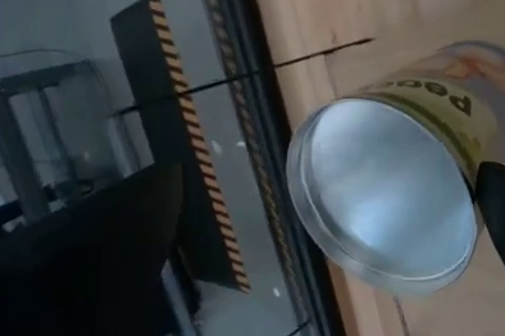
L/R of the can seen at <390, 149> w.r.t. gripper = right
